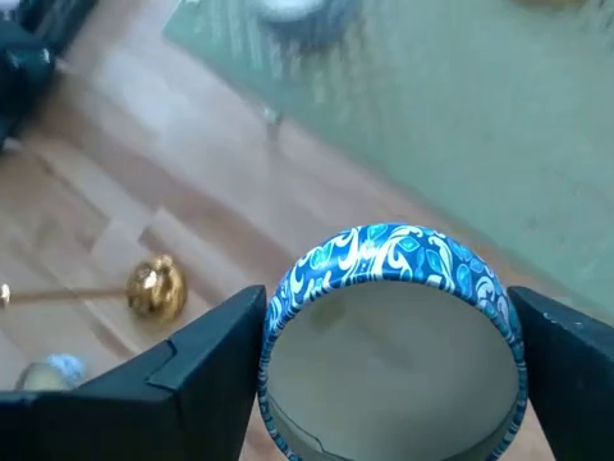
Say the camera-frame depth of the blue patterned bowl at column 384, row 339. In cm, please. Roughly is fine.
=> 10
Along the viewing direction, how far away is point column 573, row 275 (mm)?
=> 177
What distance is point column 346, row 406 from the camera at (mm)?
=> 103
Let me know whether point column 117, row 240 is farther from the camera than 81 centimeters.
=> No.
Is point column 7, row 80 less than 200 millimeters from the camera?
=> No.
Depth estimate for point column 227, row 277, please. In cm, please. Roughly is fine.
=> 41
